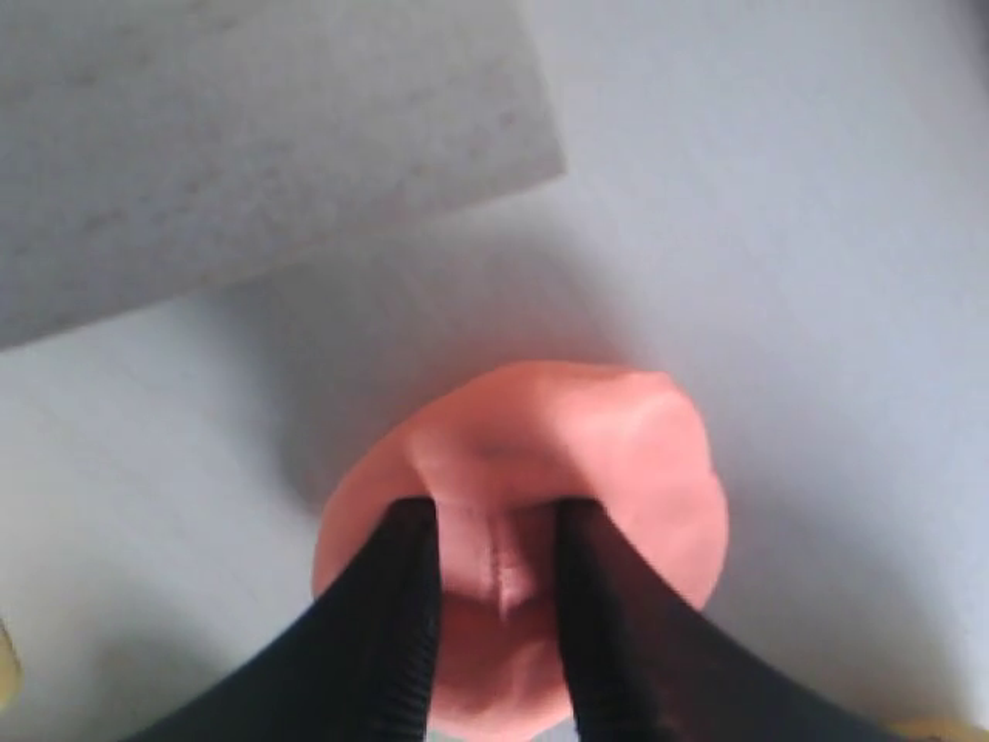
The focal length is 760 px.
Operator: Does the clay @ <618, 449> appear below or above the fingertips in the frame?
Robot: above
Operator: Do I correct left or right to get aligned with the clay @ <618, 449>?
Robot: right
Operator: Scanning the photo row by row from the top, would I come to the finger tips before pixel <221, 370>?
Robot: no
